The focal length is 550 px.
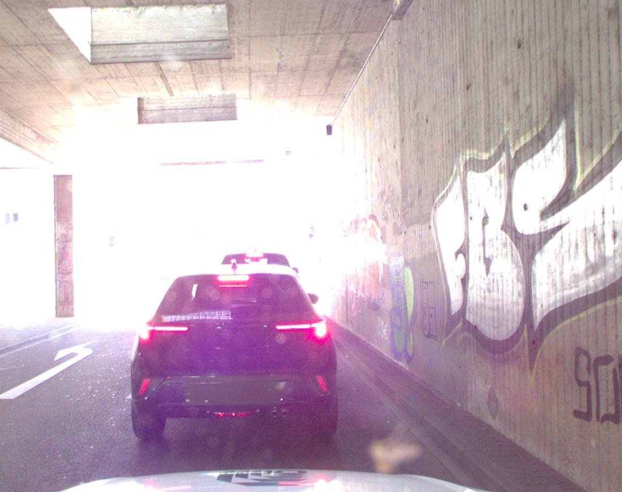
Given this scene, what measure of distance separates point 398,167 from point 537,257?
3855mm

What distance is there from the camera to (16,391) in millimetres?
6299

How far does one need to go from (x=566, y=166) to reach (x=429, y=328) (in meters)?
3.12

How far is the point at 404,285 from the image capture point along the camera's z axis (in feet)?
24.8

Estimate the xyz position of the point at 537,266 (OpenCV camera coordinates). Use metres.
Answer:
(1.61, 0.16, 4.16)

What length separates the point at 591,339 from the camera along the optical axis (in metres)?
3.53

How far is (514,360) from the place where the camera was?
447 centimetres

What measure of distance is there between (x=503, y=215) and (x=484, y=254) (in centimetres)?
48

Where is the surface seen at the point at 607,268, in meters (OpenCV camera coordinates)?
(1.68, 0.13, 3.36)

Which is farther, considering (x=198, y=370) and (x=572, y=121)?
(x=198, y=370)

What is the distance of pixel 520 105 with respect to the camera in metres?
4.36

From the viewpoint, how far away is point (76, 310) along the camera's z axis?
1499cm

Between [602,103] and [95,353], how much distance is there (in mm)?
8264

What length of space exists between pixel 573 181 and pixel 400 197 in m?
3.97

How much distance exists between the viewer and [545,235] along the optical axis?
13.2ft

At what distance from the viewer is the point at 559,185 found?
3.82m

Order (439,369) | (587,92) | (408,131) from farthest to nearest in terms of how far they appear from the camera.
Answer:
(408,131) > (439,369) > (587,92)

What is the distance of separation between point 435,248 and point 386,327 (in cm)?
262

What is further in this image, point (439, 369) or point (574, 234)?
point (439, 369)

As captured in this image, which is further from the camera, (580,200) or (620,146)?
(580,200)

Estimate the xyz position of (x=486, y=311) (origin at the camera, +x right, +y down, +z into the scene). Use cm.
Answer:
(151, 58, 499)

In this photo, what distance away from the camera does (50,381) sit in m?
6.99

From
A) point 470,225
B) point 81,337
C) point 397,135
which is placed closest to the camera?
point 470,225
